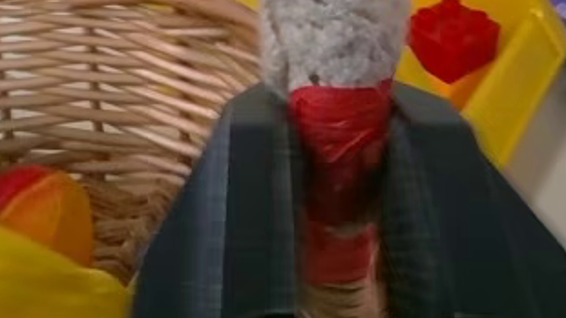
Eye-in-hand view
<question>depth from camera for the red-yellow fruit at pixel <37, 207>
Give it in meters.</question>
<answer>That's 0.205 meters.</answer>
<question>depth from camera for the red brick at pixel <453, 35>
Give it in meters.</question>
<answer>That's 0.324 meters.</answer>
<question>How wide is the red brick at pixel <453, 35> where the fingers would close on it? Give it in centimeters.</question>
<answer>Around 3.9 centimeters across.</answer>
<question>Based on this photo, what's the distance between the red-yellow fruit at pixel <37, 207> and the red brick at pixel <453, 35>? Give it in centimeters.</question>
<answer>Roughly 20.0 centimeters.</answer>
